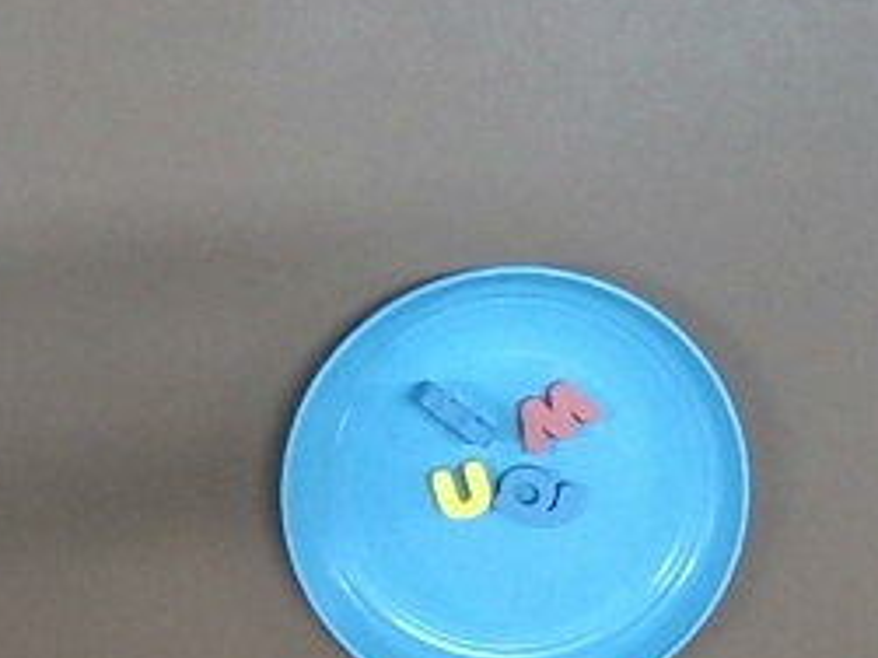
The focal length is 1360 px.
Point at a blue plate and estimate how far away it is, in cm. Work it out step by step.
Pixel: (526, 607)
Edges: (281, 491), (746, 491)
Apparent span = 746 - 281 = 465 px
Real span: about 19.8 cm
Depth = focal length * real span / apparent span = 1360 * 19.8 / 465 = 57.9 cm
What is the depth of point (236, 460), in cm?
59.5
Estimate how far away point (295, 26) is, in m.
0.561
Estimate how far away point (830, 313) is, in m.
0.581
